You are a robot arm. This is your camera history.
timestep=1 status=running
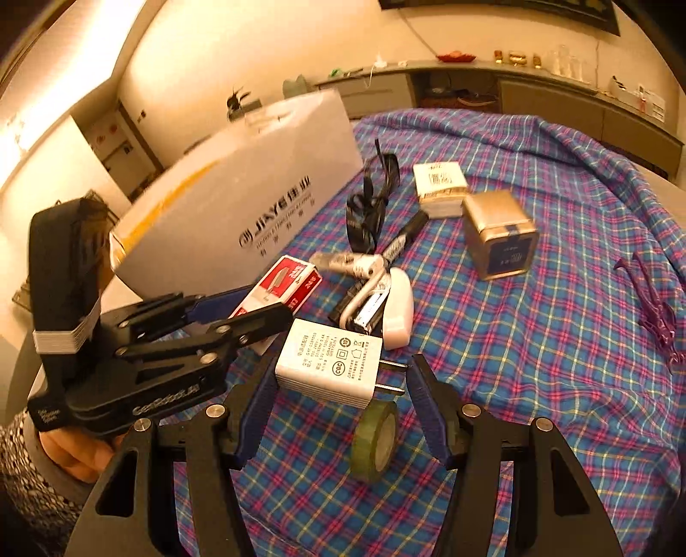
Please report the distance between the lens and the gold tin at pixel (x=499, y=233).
It's 0.150 metres away.
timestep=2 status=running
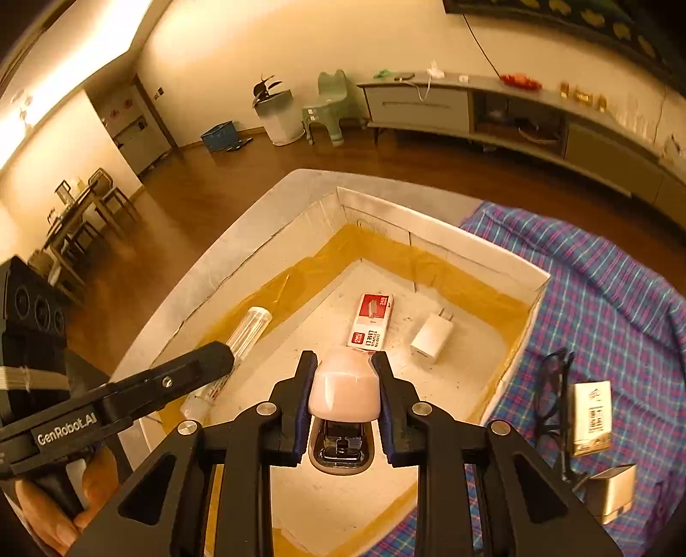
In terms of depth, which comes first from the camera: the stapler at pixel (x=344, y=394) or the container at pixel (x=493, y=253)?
The stapler is closer.
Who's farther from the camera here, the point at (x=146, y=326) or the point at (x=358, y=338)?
The point at (x=146, y=326) is farther.
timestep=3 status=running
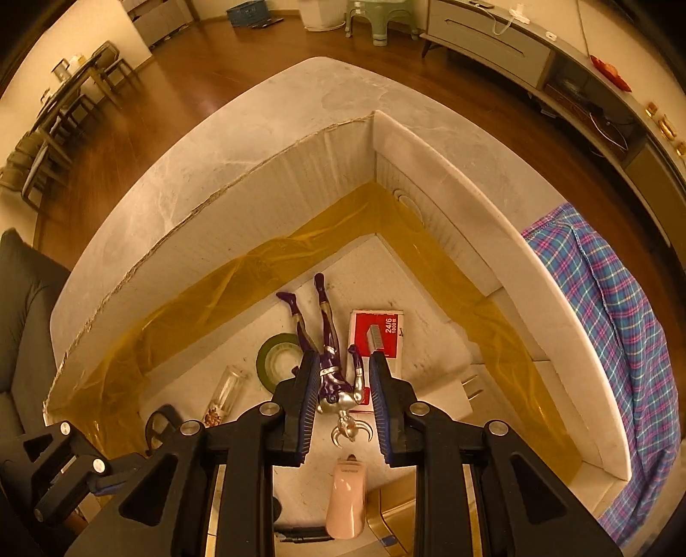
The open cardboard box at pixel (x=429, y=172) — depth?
0.091 metres or so.
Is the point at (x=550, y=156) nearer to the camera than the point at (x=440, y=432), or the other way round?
It looks like the point at (x=440, y=432) is nearer.
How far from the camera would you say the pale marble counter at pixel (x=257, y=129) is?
Roughly 0.263 metres.
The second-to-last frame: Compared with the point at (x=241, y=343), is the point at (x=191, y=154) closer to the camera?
nope
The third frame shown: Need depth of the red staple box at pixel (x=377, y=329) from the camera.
Roughly 0.172 metres from the viewpoint.
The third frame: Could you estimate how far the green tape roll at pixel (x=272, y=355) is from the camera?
I'd estimate 0.185 metres.
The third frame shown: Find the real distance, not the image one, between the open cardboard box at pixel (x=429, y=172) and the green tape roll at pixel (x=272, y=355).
approx 0.157 metres
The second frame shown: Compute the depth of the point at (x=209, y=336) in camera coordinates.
0.230 metres or so.
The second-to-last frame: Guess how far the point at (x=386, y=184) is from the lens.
I'd say 0.445 metres.
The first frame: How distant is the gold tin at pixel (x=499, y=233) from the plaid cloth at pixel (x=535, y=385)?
It's about 0.100 metres.
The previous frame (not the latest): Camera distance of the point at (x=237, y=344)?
About 0.133 metres from the camera.
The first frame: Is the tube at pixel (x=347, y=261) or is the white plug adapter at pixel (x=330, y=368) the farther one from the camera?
the tube
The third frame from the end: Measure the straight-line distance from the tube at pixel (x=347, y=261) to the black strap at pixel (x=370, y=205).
I'd say 0.062 metres.
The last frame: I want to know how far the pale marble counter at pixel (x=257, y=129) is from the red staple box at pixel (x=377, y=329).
Just about 0.268 metres.
